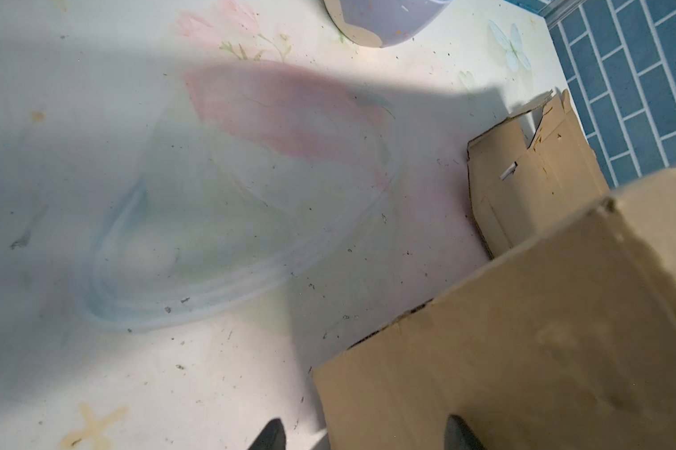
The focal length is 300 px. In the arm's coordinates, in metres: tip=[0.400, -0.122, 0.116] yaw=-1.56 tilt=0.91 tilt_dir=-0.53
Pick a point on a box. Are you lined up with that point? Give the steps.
Box: pixel (645, 403)
Going straight down, the gripper lands at: (259, 393)
Offset right in the picture ≈ 0.020 m
Offset up in the picture ≈ 0.014 m, ignoring height (the point only appears below the landing spot because of the viewpoint)
Picture right, in the arm's axes = (cos(yaw), sin(yaw)) = (cos(-1.56), sin(-1.56)) = (0.011, -1.000)
Picture up, in the arm's axes = (-sin(yaw), cos(yaw)) = (1.000, 0.011)
Move = offset right × picture right + offset up × picture up = 0.020 × (0.011, -1.000) + 0.014 × (1.000, 0.011) = (0.014, -0.020) m
Goal = tip + move = (0.400, -0.122) + (0.014, -0.020) = (0.414, -0.142) m
Distance to move = √(0.014² + (-0.020)²) = 0.024 m
Lined up (within 0.02 m)? 0.024 ≥ 0.02, so no
